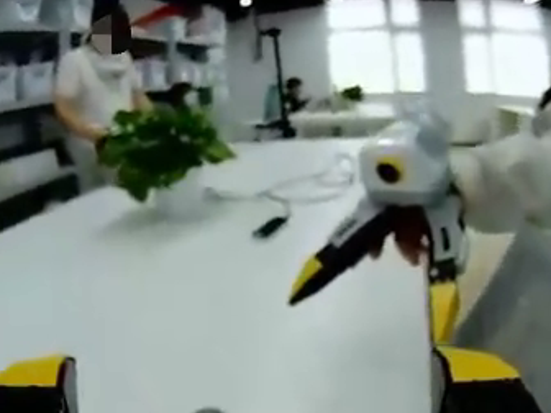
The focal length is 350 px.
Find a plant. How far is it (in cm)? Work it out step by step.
Location: (158, 145)
Opposite edges: (108, 167), (208, 118)
Size in pixels = sqrt((208 - 108)**2 + (167 - 118)**2) = 111 px
Actual size ~ 28.4 cm
Depth = focal length * actual size / size in pixels = 350 * 28.4 / 111 = 89.5 cm
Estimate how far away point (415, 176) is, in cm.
26.2
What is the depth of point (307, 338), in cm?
41.6
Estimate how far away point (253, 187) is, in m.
1.11
